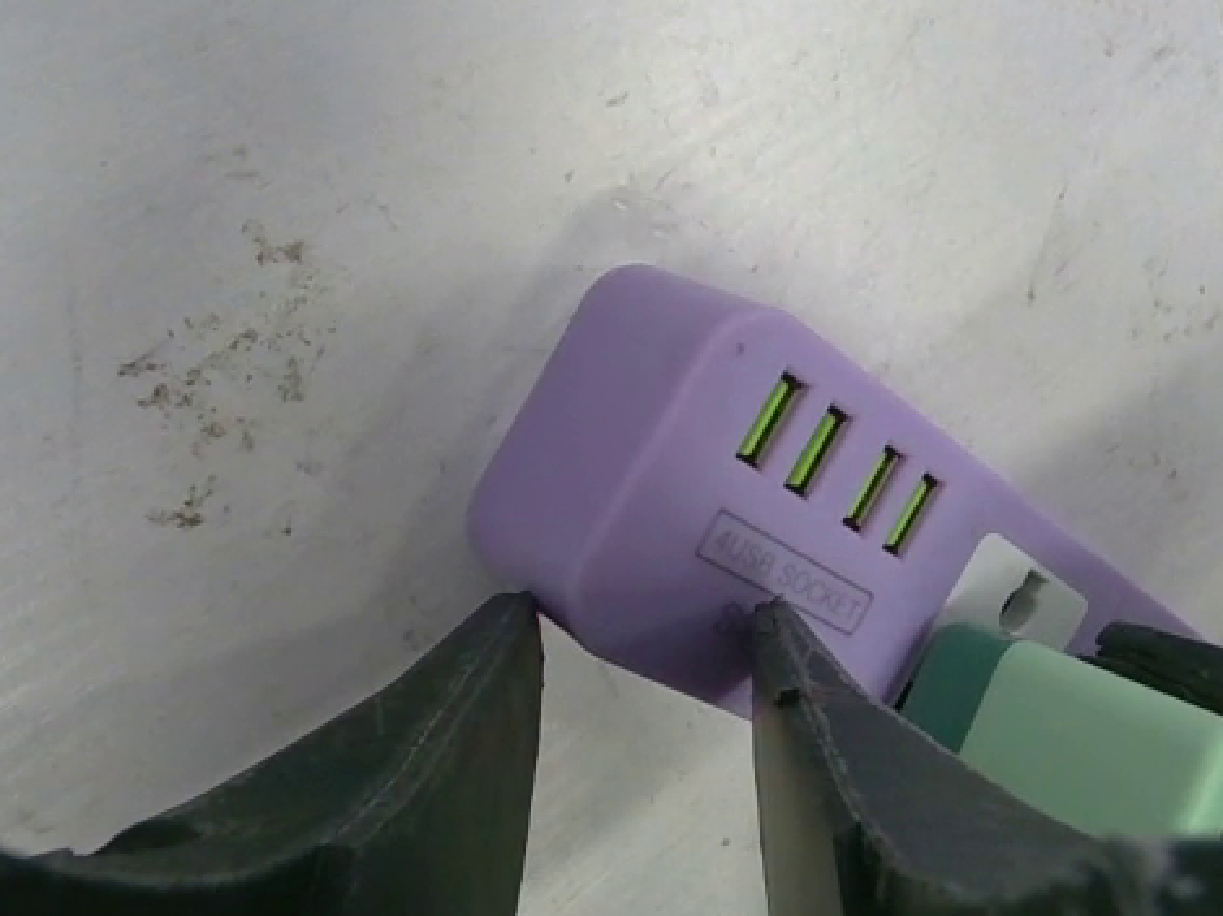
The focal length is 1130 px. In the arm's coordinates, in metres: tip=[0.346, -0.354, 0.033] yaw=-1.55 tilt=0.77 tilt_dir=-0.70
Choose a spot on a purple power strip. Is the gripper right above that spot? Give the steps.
Purple power strip: pixel (714, 477)
Where the gripper would land: (642, 617)
Gap right in the picture: about 0.005 m
Gap up in the picture: about 0.020 m
Picture right, in the arm's axes = (cos(yaw), sin(yaw)) = (cos(-1.55), sin(-1.55)) = (0.021, -1.000)
Picture up, in the arm's axes = (-sin(yaw), cos(yaw)) = (1.000, 0.021)
Move = gap right * picture right + gap up * picture up = 0.005 * (0.021, -1.000) + 0.020 * (1.000, 0.021) = (0.020, -0.005) m
Target = tip + move = (0.346, -0.354) + (0.020, -0.005) = (0.366, -0.359) m
Length of the move = sqrt(0.020^2 + (-0.005)^2) = 0.021 m
Lined up (within 0.02 m)? 0.021 >= 0.02, so no
